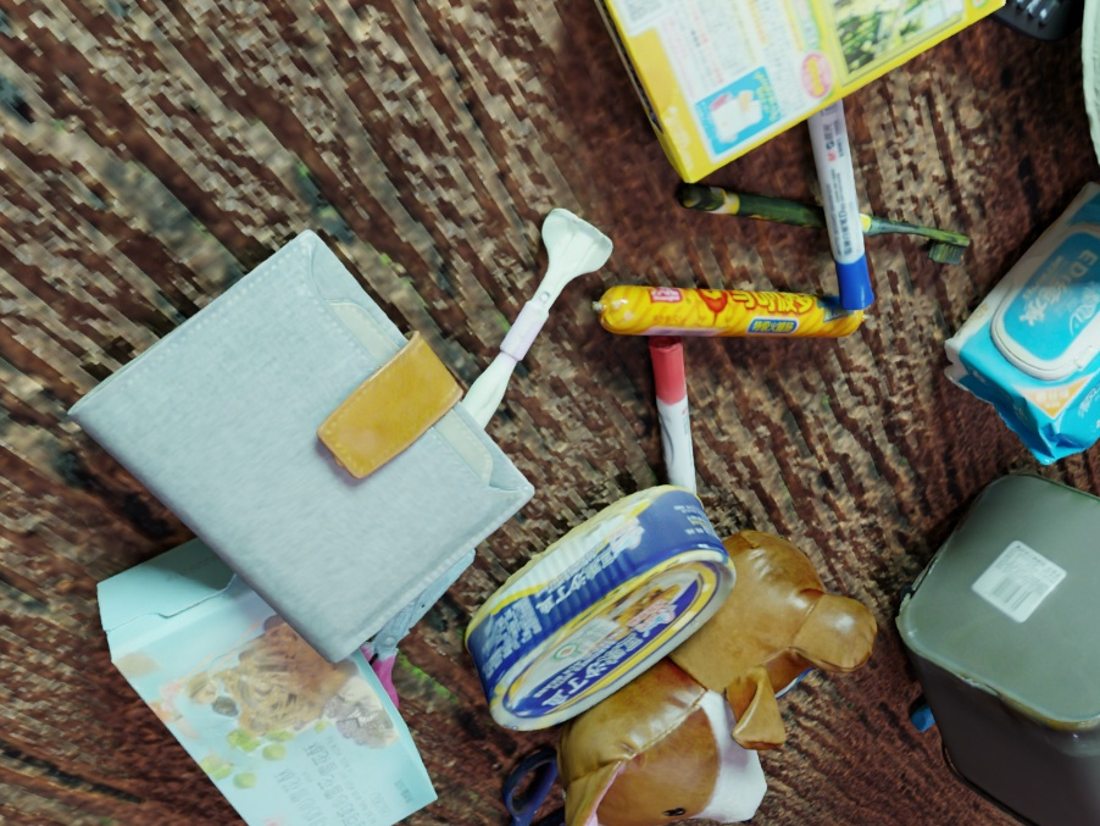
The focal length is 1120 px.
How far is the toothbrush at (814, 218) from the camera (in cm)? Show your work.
Edges: (674, 189), (965, 252)
Actual size parallel to the image plane ~ 13.9 cm
Apparent size = sqrt((965 - 674)**2 + (252 - 189)**2) = 298 px
Depth = focal length * actual size / apparent size = 1120 * 13.9 / 298 = 52.2 cm
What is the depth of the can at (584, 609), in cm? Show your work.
Edges: (483, 689), (712, 525)
Actual size parallel to the image plane ~ 14.4 cm
Apparent size = sqrt((712 - 483)**2 + (689 - 525)**2) = 282 px
Depth = focal length * actual size / apparent size = 1120 * 14.4 / 282 = 57.2 cm
